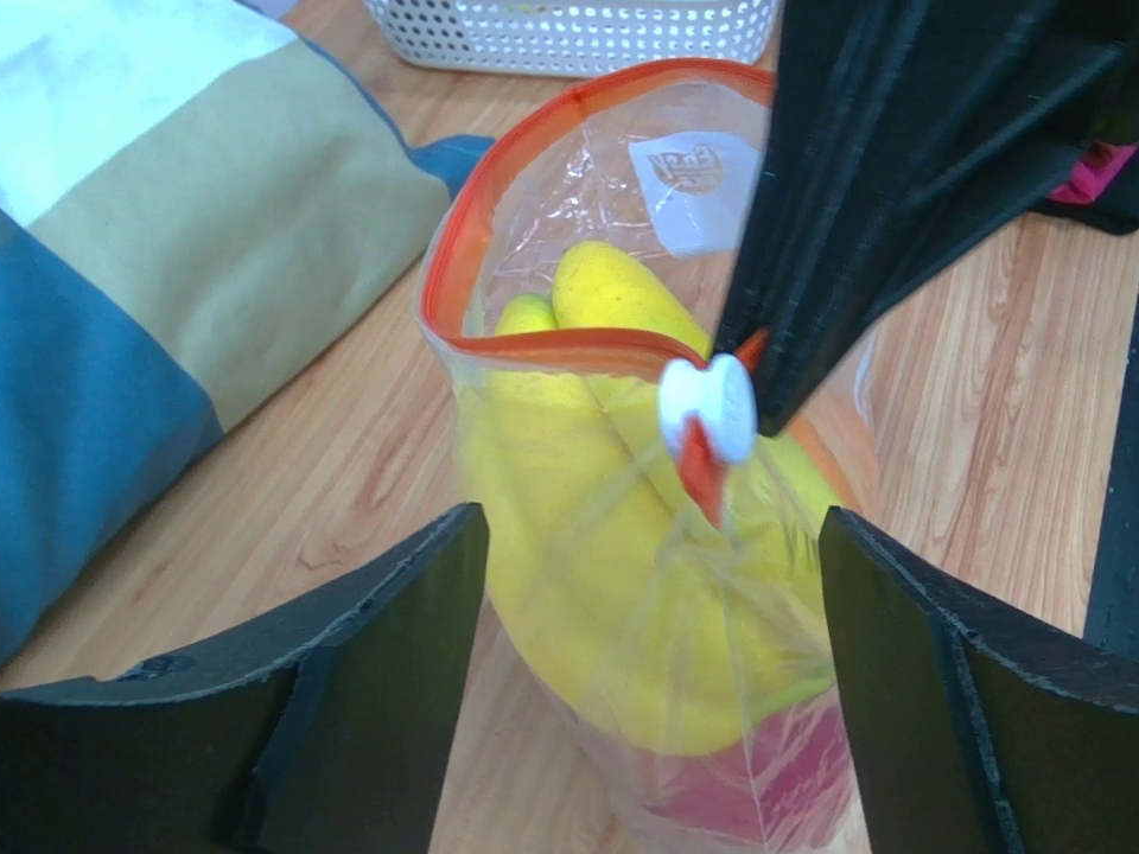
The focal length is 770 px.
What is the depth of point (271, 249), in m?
0.404
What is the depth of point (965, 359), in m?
0.444
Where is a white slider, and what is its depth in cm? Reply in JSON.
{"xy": [707, 393], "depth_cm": 10.5}
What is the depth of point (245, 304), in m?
0.398
